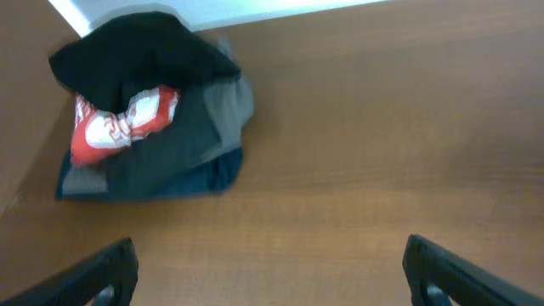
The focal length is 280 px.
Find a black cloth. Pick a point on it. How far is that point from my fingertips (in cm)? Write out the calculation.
Where the fingertips would meet: pixel (270, 251), depth ≈ 9.5 cm
Black cloth: pixel (140, 53), depth ≈ 31.8 cm
Ahead = object depth - fingertip depth = 31.8 - 9.5 = 22.3 cm
Right of the fingertips ≈ -15.3 cm
Down from the fingertips ≈ -14.9 cm
Total distance = √(ahead² + right² + down²) = √(22.3² + (-15.3)² + (-14.9)²) = 30.9 cm
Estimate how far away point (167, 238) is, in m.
0.387
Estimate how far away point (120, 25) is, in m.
0.334
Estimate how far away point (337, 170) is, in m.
0.388
